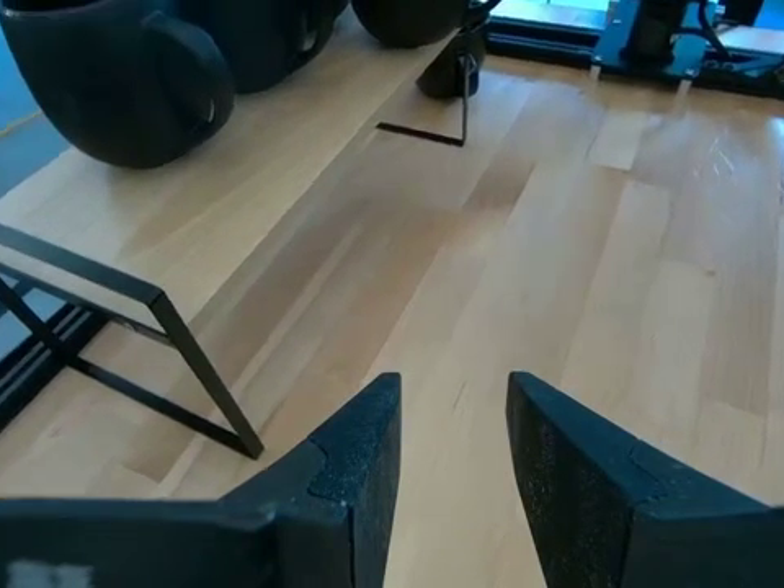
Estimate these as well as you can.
**Left or right: which direction should I push the black mug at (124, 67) to widen its gap from the photo's centre line?**
left

**Would the black mug be right of centre in a horizontally flipped copy of this image?**
yes

**Does the handle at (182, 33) appear somewhere other than right of the photo's centre?**
yes

**Hooking the handle and towing it leftward across the picture would take it which way, toward the centre or away from the centre?**
away from the centre

